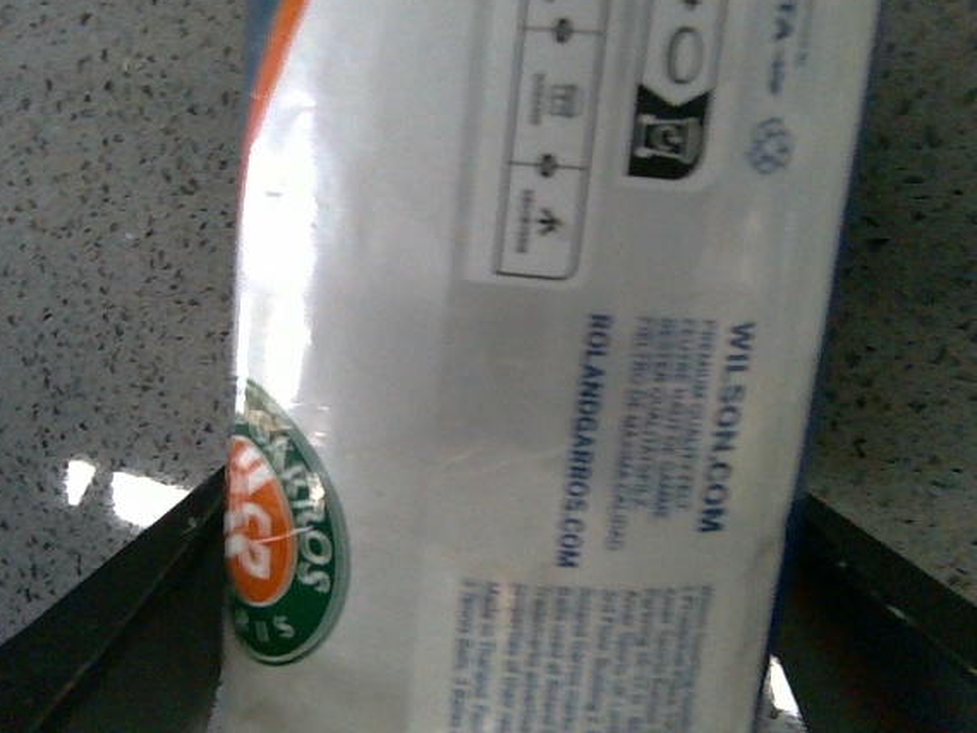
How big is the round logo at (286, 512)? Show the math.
Physical size ≈ 2.6 cm
Opposite edges: (286, 419), (286, 663)
Size in the image = 663 - 419 = 244 px
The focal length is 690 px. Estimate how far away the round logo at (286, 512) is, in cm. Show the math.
Distance = focal length × physical size / size in the image = 690 × 2.6 / 244 = 7.4 cm
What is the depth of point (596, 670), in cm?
6.5
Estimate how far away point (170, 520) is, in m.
0.081
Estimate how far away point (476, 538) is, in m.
0.068
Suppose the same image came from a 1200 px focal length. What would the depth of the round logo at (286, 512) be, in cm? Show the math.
Distance = focal length × physical size / size in the image = 1200 × 2.6 / 244 = 12.8 cm
